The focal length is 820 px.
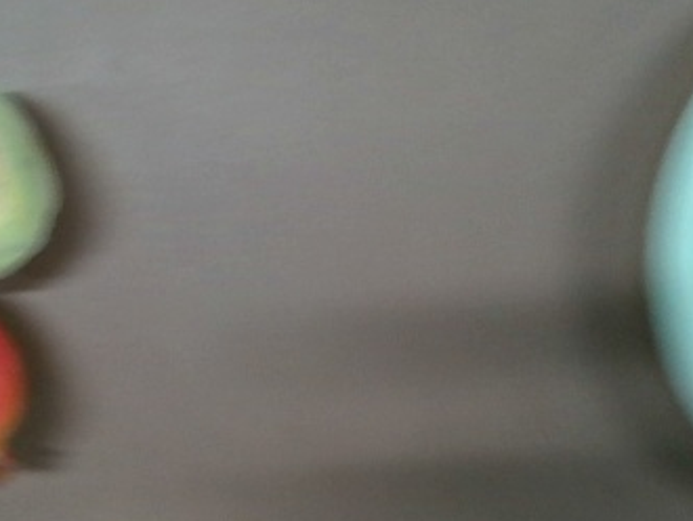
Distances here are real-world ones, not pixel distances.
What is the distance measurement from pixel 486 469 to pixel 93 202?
0.649 feet

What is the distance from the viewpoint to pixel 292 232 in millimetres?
334

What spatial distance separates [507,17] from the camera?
1.070 feet

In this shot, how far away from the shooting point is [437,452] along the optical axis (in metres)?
0.341

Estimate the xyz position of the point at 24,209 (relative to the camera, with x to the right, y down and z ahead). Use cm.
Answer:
(-11.6, -1.9, 28.4)

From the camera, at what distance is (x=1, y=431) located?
293 mm

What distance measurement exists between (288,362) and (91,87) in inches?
5.50

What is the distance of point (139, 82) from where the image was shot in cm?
33.0

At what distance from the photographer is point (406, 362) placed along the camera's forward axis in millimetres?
338

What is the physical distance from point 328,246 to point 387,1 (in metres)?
0.097

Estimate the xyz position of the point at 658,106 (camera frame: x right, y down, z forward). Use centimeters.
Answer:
(11.5, -5.7, 32.7)

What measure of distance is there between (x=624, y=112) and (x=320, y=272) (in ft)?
0.426

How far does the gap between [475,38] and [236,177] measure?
10.6cm

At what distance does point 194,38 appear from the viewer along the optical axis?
1.076ft

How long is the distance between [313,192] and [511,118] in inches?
3.17

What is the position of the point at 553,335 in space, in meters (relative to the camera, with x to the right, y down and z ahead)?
(0.081, 0.030, 0.335)

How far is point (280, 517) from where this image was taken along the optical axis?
1.128ft

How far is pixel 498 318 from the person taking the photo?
0.335 metres
